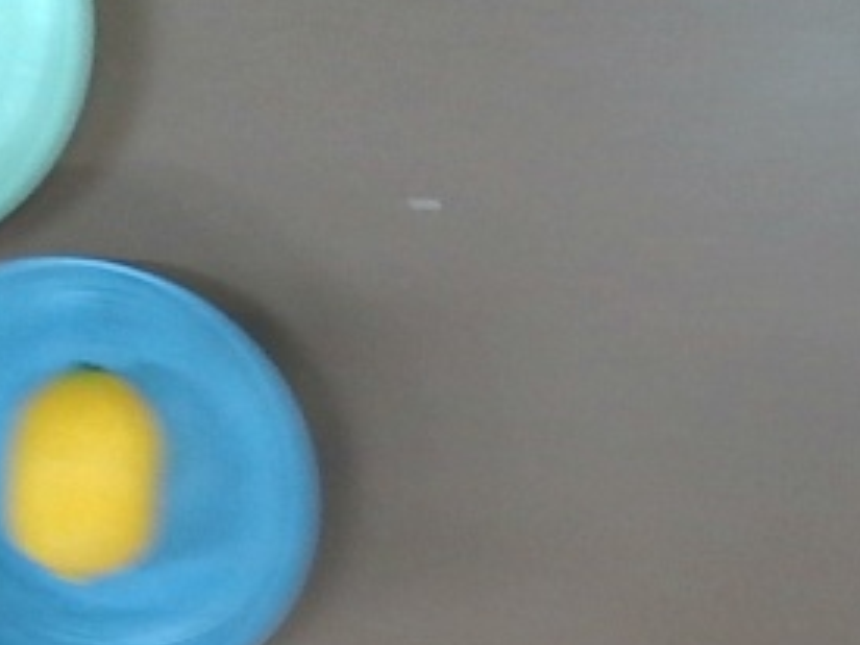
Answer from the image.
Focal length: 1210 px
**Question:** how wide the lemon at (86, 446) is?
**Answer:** 6.0cm

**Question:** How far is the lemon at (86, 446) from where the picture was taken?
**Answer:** 48.0cm

